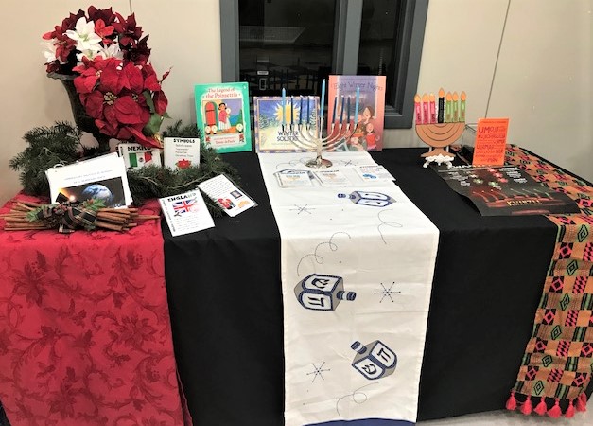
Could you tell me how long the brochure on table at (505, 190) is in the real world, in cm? 46.9 centimetres
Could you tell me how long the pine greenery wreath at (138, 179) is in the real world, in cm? 69.2 centimetres
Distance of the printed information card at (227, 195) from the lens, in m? 2.009 metres
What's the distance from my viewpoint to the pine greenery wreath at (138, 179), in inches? 78.8 inches
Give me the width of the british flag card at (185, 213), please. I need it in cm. 13.7 centimetres
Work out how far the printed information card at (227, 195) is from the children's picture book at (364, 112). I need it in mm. 715 millimetres
